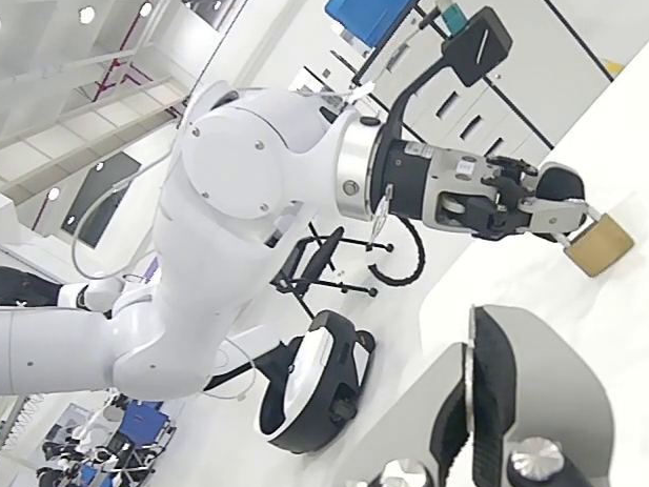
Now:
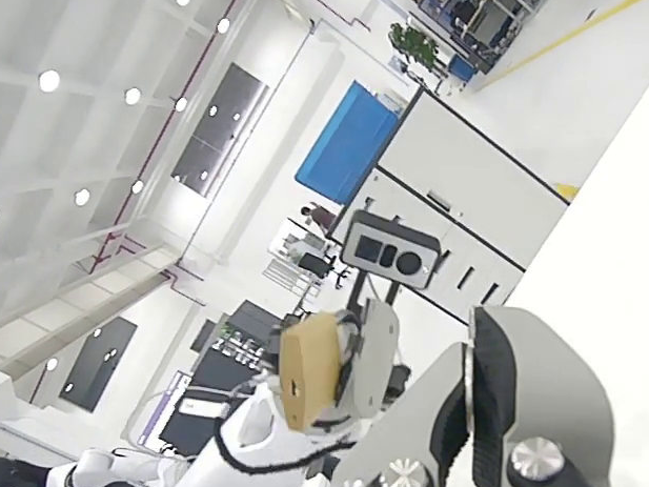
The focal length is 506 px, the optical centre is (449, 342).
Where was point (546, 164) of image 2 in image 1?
[596, 36]
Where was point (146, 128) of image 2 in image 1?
out of view
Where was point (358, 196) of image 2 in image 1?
[391, 40]
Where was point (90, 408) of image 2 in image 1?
[92, 244]
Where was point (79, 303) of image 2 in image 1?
[82, 132]
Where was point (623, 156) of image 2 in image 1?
out of view
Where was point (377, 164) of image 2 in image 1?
[416, 5]
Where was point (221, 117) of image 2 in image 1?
out of view
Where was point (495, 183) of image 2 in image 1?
[540, 46]
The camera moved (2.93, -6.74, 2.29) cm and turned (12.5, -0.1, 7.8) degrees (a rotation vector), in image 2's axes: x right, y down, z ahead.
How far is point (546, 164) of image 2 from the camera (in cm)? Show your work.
Match in image 1: (596, 36)
Lens distortion: small
Corrected for the turn = (596, 36) rotated by (-12.5, 0.1, -7.8) degrees = (551, 156)
Parallax in y = 156 - 164 = -8 px, too small to triangulate
Estimated depth: about 289.9 cm
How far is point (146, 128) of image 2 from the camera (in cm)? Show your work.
Match in image 1: out of view, so can't triangulate
Estimated depth: about 544.2 cm
